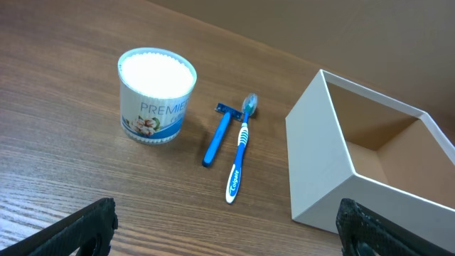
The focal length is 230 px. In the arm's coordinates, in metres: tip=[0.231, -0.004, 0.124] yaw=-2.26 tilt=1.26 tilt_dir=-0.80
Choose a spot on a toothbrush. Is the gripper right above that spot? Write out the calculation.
Toothbrush: pixel (238, 160)
Spot straight below the gripper: below the image
Offset right in the image: about 0.057 m
Offset up in the image: about 0.132 m
Image right, in the arm's axes = (cos(yaw), sin(yaw)) = (cos(-2.26), sin(-2.26)) = (-0.636, -0.772)
Image up, in the arm's axes = (-sin(yaw), cos(yaw)) = (0.772, -0.636)
Move = offset right * image right + offset up * image up = 0.057 * (-0.636, -0.772) + 0.132 * (0.772, -0.636) = (0.066, -0.128) m
New position = tip + move = (0.231, -0.004) + (0.066, -0.128) = (0.297, -0.132) m
Length of the move = sqrt(0.066^2 + (-0.128)^2) = 0.144 m
Lined up (within 0.02 m)? 0.144 >= 0.02, so no
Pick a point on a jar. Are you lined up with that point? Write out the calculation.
Jar: pixel (157, 96)
Spot straight below the gripper: below the image
Offset right in the image: about -0.050 m
Offset up in the image: about 0.135 m
Image right, in the arm's axes = (cos(yaw), sin(yaw)) = (cos(-2.26), sin(-2.26)) = (-0.636, -0.772)
Image up, in the arm's axes = (-sin(yaw), cos(yaw)) = (0.772, -0.636)
Move = offset right * image right + offset up * image up = -0.050 * (-0.636, -0.772) + 0.135 * (0.772, -0.636) = (0.136, -0.047) m
New position = tip + move = (0.231, -0.004) + (0.136, -0.047) = (0.367, -0.051) m
Length of the move = sqrt(0.136^2 + (-0.047)^2) = 0.144 m
Lined up (within 0.02 m)? 0.144 >= 0.02, so no
